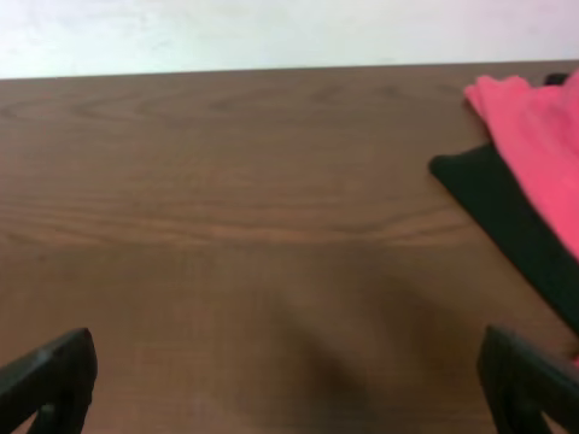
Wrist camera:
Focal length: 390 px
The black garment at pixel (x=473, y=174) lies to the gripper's right.
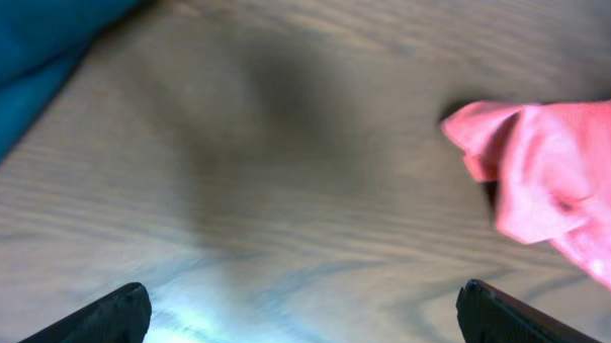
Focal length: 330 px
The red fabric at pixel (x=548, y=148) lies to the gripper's right.
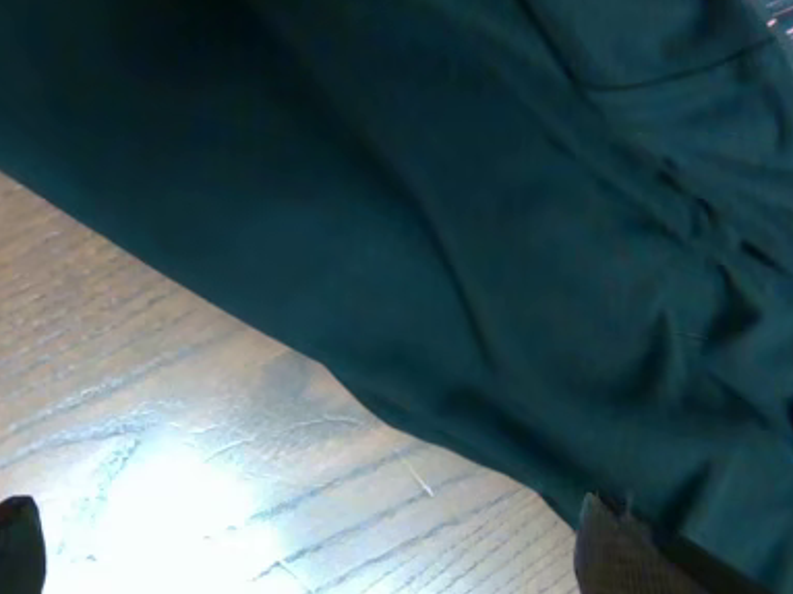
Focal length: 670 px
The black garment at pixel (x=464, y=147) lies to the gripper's right.
